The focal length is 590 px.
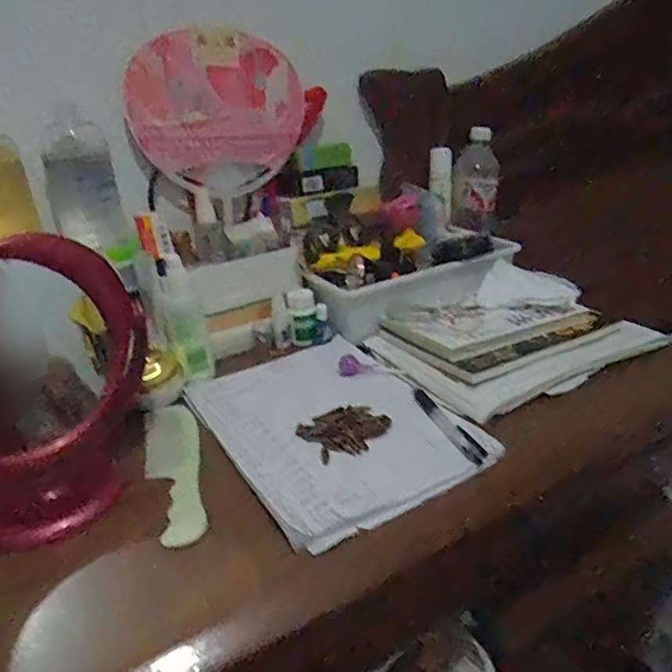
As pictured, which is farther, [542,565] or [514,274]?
[514,274]

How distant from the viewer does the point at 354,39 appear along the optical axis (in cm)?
87.0

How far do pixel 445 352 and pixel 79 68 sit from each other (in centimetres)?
50.4

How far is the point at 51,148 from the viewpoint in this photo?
655mm

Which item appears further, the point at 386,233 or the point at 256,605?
the point at 386,233

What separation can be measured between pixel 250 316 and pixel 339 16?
1.574ft

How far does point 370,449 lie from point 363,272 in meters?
0.257

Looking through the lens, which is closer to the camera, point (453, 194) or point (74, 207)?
point (74, 207)

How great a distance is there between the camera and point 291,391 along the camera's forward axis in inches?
25.64

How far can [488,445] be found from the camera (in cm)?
52.6

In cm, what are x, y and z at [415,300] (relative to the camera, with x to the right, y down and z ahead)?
(9.9, -4.4, 73.2)

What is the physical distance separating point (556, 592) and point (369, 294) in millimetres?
395

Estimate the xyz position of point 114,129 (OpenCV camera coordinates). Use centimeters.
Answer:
(-26.1, -24.4, 69.6)

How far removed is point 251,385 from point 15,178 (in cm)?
33.7

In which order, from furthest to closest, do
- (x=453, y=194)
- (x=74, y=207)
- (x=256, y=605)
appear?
1. (x=453, y=194)
2. (x=74, y=207)
3. (x=256, y=605)

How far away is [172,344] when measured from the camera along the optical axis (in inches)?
26.06

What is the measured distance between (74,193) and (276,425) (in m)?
0.363

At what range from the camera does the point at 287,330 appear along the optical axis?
0.751 m

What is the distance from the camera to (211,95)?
75.1 centimetres

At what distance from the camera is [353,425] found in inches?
22.47

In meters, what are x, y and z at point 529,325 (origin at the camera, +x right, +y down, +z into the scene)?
(0.222, -0.012, 0.677)

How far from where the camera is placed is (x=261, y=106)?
78.3cm

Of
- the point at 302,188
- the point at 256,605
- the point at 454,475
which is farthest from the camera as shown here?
the point at 302,188
